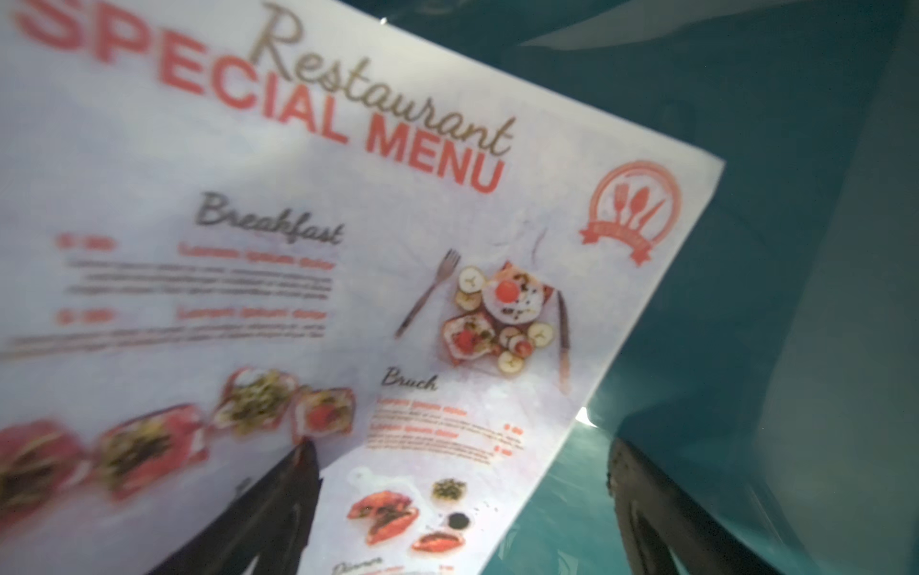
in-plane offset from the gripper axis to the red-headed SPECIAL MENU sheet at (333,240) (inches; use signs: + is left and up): [+1.3, +2.3]
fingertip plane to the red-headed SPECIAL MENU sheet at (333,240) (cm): 1.6
